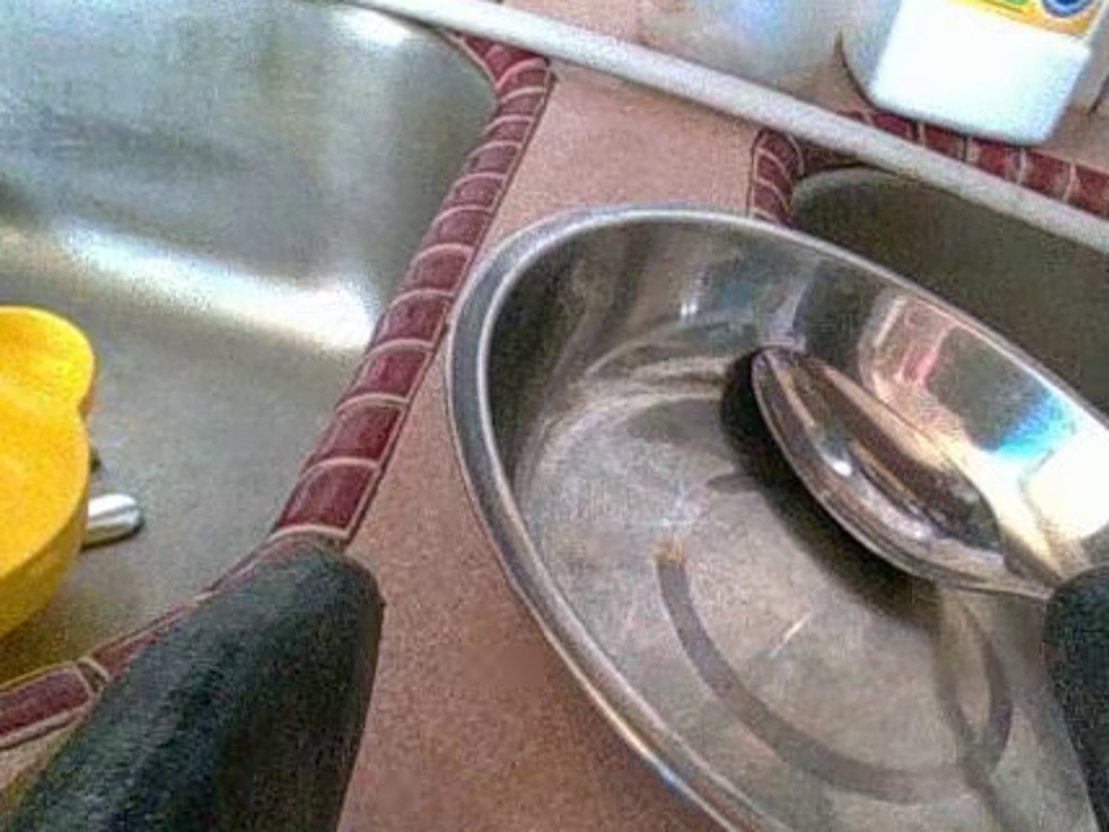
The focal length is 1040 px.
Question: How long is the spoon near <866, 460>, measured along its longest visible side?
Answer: 6.7 cm

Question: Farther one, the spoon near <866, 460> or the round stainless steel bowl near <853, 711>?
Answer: The spoon

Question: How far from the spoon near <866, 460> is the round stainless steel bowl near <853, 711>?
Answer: 5.4 cm

